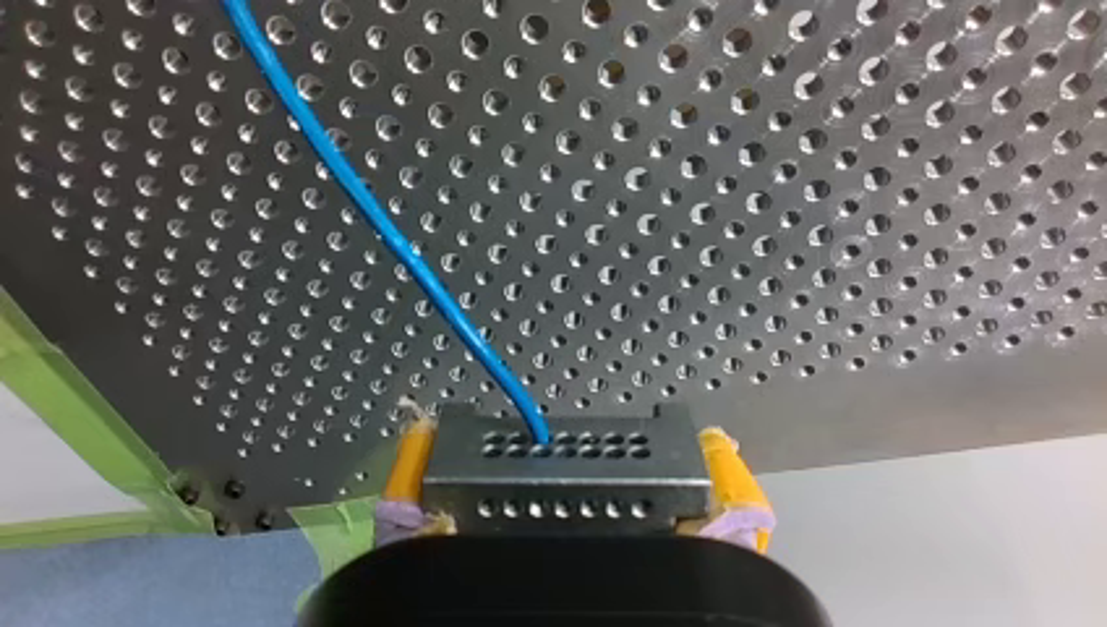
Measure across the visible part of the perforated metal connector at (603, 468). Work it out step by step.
Real size ≈ 3.9 cm
Endpoints: (429, 468), (703, 468)
Apparent size = 703 − 429 = 274 px
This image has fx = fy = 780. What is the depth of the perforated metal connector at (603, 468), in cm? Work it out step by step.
Depth = focal length × real size ÷ apparent size = 780 × 3.9 ÷ 274 = 11.1 cm
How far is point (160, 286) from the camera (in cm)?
33.4
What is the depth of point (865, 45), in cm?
24.5
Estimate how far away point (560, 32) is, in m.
0.25
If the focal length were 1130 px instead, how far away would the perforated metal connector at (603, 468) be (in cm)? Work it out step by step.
Depth = focal length × real size ÷ apparent size = 1130 × 3.9 ÷ 274 = 16.1 cm
